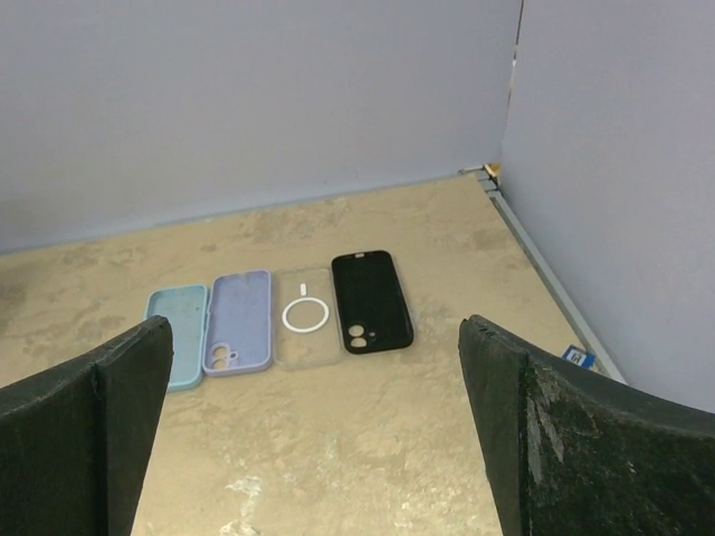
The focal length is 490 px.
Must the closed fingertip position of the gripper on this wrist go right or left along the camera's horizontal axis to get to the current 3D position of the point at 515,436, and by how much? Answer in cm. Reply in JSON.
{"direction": "right", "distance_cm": 4.8}

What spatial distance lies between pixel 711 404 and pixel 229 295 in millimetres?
482

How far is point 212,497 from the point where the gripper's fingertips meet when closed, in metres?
0.341

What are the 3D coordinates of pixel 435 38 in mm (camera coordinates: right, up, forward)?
(98, 293, 631)

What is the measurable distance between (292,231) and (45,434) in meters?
0.607

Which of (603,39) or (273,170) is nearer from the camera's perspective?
(603,39)

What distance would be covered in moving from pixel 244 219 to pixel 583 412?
0.665 metres

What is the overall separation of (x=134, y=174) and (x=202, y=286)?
8.58 inches

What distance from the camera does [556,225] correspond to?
0.600m

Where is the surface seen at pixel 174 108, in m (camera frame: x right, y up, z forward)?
(-0.245, 0.213, 0.633)

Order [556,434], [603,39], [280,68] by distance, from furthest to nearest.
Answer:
[280,68], [603,39], [556,434]

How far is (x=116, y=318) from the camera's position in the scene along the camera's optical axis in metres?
0.580

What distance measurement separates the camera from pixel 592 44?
49.1 centimetres

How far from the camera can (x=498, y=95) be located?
696 millimetres

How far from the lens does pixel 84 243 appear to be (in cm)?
69.7

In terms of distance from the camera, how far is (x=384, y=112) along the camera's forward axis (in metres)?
0.685

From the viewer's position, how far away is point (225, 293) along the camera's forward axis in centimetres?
59.4

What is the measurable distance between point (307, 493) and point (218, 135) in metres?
0.482

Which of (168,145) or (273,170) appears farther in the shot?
(273,170)

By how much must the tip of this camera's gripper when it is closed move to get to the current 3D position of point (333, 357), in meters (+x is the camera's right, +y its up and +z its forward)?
(-0.013, -0.078, 0.365)

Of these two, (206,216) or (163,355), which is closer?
(163,355)

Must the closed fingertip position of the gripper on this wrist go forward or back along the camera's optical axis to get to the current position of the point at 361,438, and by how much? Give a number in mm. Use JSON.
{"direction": "forward", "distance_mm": 296}

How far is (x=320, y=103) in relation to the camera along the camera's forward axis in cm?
66.2

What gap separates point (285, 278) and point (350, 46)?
0.306 metres

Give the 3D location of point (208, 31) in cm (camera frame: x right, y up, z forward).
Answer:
(-18.2, 28.8, 58.0)

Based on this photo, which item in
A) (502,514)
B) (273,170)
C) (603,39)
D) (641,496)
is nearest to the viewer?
(641,496)

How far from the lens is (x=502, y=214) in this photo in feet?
2.223
